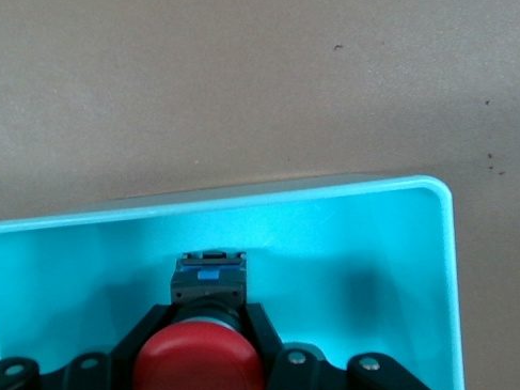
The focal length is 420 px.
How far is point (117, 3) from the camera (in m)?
0.185
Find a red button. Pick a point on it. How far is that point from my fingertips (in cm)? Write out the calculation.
Where the fingertips would meet: at (207, 325), depth ≈ 16.4 cm
Red button: at (199, 372), depth ≈ 11.5 cm
Ahead = object depth − fingertip depth = 11.5 − 16.4 = -4.9 cm
Right of the fingertips ≈ 0.1 cm
Down from the fingertips ≈ -0.6 cm
Total distance = √(ahead² + right² + down²) = √((-4.9)² + 0.1² + (-0.6)²) = 4.9 cm
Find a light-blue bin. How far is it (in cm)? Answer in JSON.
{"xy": [352, 252], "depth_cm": 18.6}
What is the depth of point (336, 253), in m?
0.187
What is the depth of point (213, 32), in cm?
18.4
